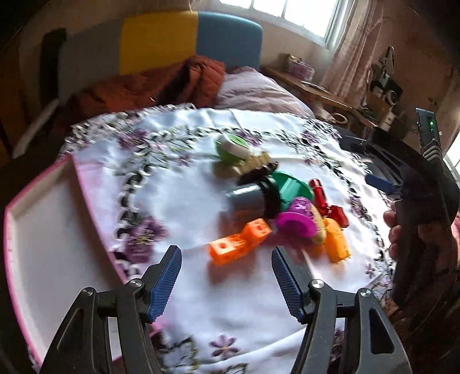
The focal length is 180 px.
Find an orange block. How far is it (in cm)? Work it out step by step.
Location: (238, 244)
Edge pixels: (210, 258), (269, 227)
Apparent size = √((269 − 210)² + (258 − 227)²) = 67 px
Real size ≈ 7.1 cm
Depth = focal length × real size ÷ apparent size = 180 × 7.1 ÷ 67 = 19.1 cm
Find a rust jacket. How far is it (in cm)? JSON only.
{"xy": [161, 83], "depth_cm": 51.0}
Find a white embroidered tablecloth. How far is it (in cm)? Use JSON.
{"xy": [187, 207], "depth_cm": 22.9}
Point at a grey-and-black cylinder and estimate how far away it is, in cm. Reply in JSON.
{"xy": [253, 197], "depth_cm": 20.6}
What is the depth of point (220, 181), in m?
0.268
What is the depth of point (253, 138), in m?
0.364
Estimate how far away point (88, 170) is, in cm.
23.3
